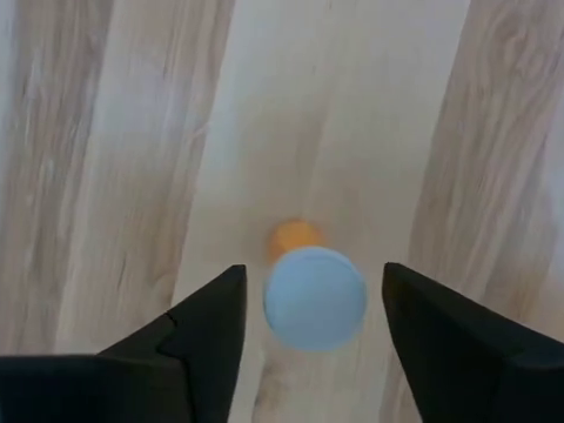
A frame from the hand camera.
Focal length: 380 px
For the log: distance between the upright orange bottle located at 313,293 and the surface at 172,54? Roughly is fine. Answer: Approximately 11 centimetres
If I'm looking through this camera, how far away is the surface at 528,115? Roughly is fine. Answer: Approximately 16 centimetres
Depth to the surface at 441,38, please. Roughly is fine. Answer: Approximately 15 centimetres
